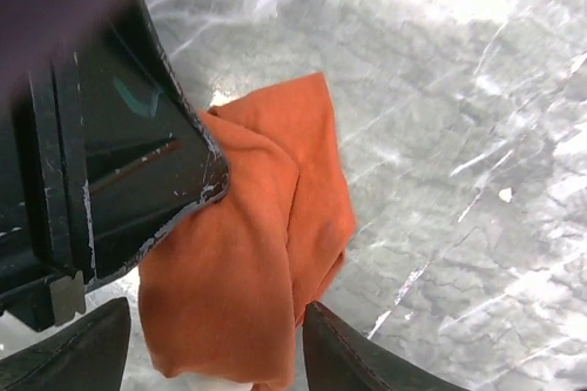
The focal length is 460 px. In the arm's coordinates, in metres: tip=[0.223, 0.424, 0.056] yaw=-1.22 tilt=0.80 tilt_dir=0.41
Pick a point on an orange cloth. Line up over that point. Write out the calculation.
Orange cloth: pixel (229, 283)
Where the gripper would land: (216, 306)
Error right in the image ≈ 0.005 m
Error up in the image ≈ 0.008 m
Image right, in the arm's axes = (cos(yaw), sin(yaw)) = (cos(-1.22), sin(-1.22)) = (0.344, -0.939)
Image up, in the arm's axes = (-sin(yaw), cos(yaw)) = (0.939, 0.344)
Move = error right × image right + error up × image up = 0.005 × (0.344, -0.939) + 0.008 × (0.939, 0.344) = (0.009, -0.002) m
Target = tip + move = (0.223, 0.424) + (0.009, -0.002) = (0.232, 0.422) m
Distance to move = √(0.009² + (-0.002)²) = 0.009 m
Lined up before moving (within 0.02 m)? 0.009 < 0.02, so yes
